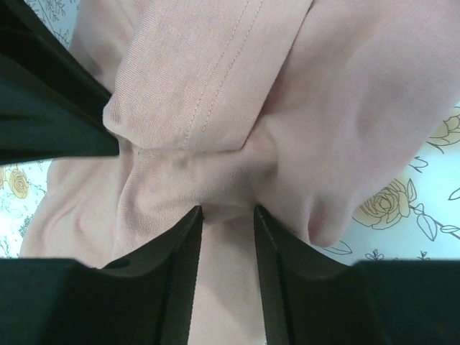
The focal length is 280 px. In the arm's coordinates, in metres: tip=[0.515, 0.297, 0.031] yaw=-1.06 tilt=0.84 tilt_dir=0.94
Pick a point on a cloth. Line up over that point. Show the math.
Cloth: pixel (283, 106)
Spot straight below the gripper: (227, 211)
Offset right in the image ≈ 0.030 m
Offset up in the image ≈ 0.053 m
Image right, in the arm's axes = (cos(yaw), sin(yaw)) = (cos(-1.06), sin(-1.06)) = (0.489, -0.872)
Image up, in the arm's axes = (-sin(yaw), cos(yaw)) = (0.872, 0.489)
Move = offset right × image right + offset up × image up = 0.030 × (0.489, -0.872) + 0.053 × (0.872, 0.489) = (0.061, 0.000) m
Target = tip + move = (0.515, 0.297) + (0.061, 0.000) = (0.576, 0.297) m
Length of the move = √(0.061² + 0.000²) = 0.061 m
Already lined up (within 0.02 m)? 0.061 ≥ 0.02, so no
